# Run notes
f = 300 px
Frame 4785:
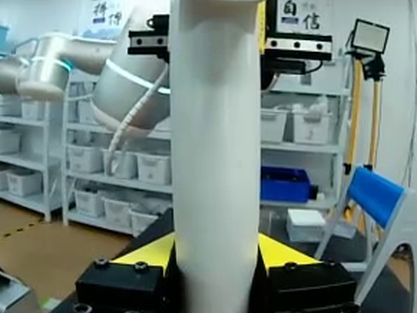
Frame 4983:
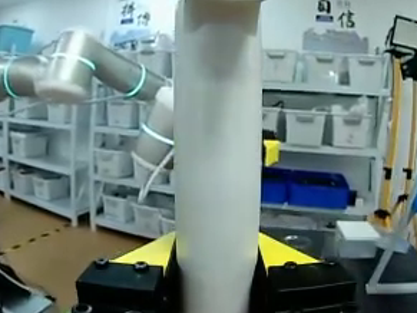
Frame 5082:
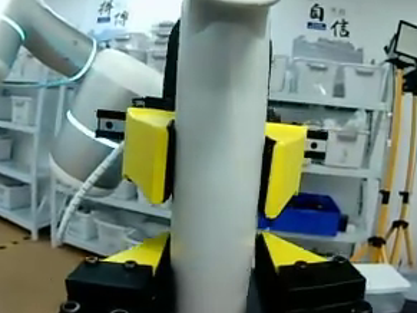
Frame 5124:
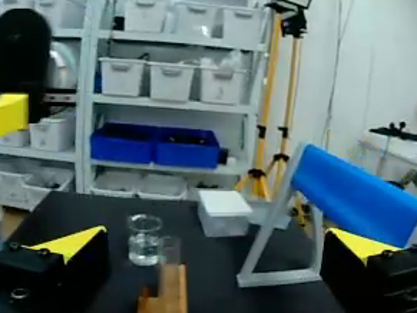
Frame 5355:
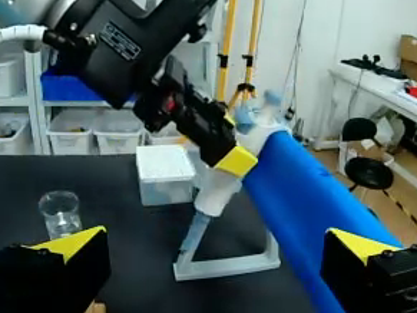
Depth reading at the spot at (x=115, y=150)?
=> The camera is separated from the spot at (x=115, y=150) by 184 cm.
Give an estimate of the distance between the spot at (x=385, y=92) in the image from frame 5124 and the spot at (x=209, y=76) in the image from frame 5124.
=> Going straight from the spot at (x=385, y=92) in the image from frame 5124 to the spot at (x=209, y=76) in the image from frame 5124 covers 196 cm.
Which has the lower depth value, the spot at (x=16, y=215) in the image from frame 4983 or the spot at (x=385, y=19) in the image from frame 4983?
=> Between the spot at (x=16, y=215) in the image from frame 4983 and the spot at (x=385, y=19) in the image from frame 4983, the one more in the foreground is the spot at (x=385, y=19) in the image from frame 4983.
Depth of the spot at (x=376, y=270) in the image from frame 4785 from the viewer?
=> Judging by eye, the spot at (x=376, y=270) in the image from frame 4785 is 37 cm from the camera.
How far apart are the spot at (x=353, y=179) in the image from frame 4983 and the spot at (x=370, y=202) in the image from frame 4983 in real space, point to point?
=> The actual distance between the spot at (x=353, y=179) in the image from frame 4983 and the spot at (x=370, y=202) in the image from frame 4983 is close to 42 cm.
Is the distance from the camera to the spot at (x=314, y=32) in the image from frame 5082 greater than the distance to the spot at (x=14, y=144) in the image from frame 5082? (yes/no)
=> No
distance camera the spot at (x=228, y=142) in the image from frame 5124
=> The spot at (x=228, y=142) in the image from frame 5124 has a depth from the camera of 257 cm.
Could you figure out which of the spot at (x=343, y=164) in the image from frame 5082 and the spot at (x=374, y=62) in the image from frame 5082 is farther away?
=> Given the spot at (x=343, y=164) in the image from frame 5082 and the spot at (x=374, y=62) in the image from frame 5082, the farther one from the lens is the spot at (x=374, y=62) in the image from frame 5082.
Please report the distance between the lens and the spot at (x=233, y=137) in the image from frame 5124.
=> Along the camera's viewing axis, the spot at (x=233, y=137) in the image from frame 5124 is 256 cm out.
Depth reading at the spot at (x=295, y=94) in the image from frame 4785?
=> The distance between the camera and the spot at (x=295, y=94) in the image from frame 4785 comes out to 241 cm.
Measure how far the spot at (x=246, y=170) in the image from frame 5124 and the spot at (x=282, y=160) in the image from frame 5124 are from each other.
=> In the real scene, the spot at (x=246, y=170) in the image from frame 5124 and the spot at (x=282, y=160) in the image from frame 5124 are separated by 30 cm, point to point.
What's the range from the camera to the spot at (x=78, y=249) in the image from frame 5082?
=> The camera depth at the spot at (x=78, y=249) in the image from frame 5082 is 228 cm.
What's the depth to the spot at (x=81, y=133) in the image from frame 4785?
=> From the lens, the spot at (x=81, y=133) in the image from frame 4785 is about 300 cm away.
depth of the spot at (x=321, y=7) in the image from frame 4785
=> The spot at (x=321, y=7) in the image from frame 4785 is at a depth of 244 cm.
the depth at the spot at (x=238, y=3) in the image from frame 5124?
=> Looking through the camera, the spot at (x=238, y=3) in the image from frame 5124 is about 227 cm away.
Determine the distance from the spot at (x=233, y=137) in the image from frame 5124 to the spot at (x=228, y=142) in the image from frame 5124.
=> The distance from the spot at (x=233, y=137) in the image from frame 5124 to the spot at (x=228, y=142) in the image from frame 5124 is 6 cm.
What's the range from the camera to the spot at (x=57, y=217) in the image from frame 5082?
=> Looking through the camera, the spot at (x=57, y=217) in the image from frame 5082 is about 233 cm away.
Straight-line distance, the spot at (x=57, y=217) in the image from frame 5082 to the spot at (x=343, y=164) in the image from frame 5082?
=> The estimated distance from the spot at (x=343, y=164) in the image from frame 5082 to the spot at (x=57, y=217) in the image from frame 5082 is 224 cm.
